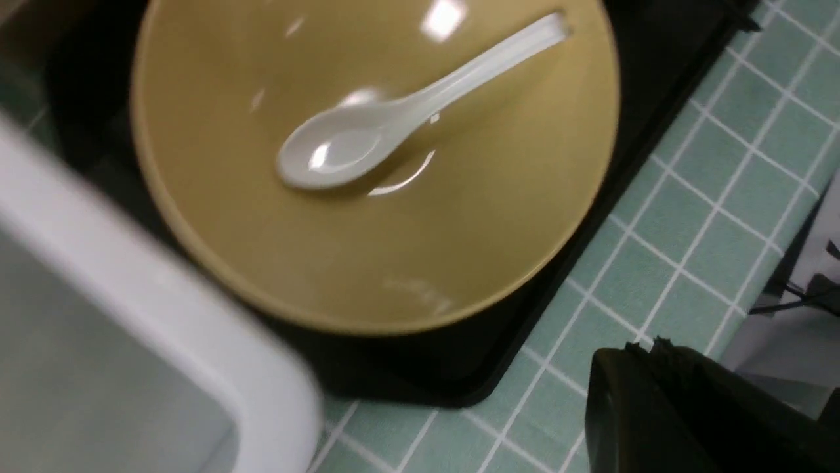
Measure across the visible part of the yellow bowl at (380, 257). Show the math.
Physical span ≈ 21.0 cm
Edges: (141, 167), (606, 167)
Span in pixels = 606 - 141 = 465 px
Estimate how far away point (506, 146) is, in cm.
32.2
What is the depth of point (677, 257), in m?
0.37
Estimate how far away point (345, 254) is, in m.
0.31
